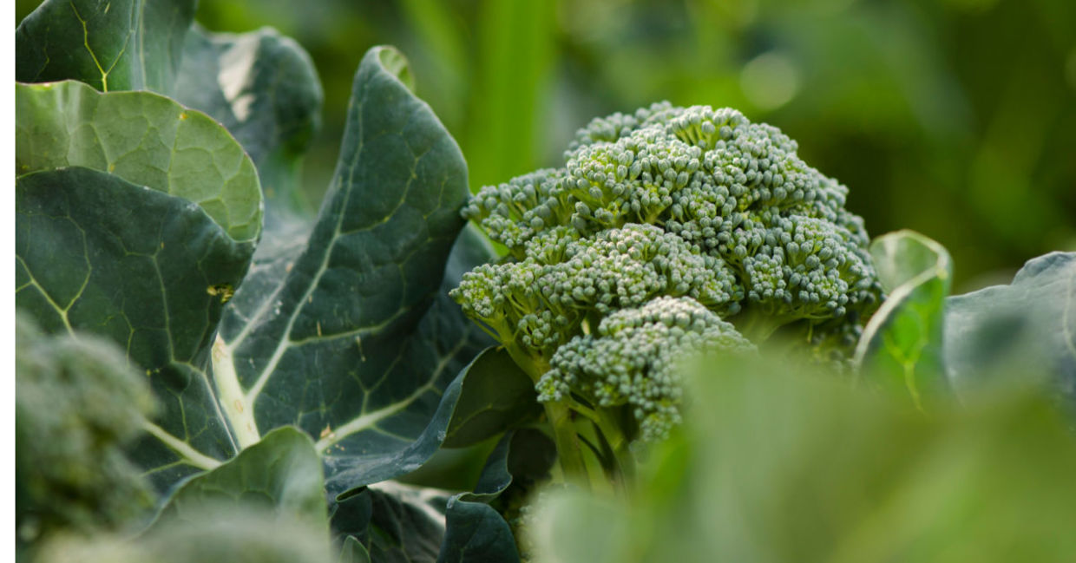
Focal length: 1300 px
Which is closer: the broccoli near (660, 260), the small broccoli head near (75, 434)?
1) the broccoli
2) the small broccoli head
2)

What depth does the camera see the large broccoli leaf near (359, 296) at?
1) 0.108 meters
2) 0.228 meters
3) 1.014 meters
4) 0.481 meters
4)

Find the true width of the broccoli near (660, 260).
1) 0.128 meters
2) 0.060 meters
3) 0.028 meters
1)

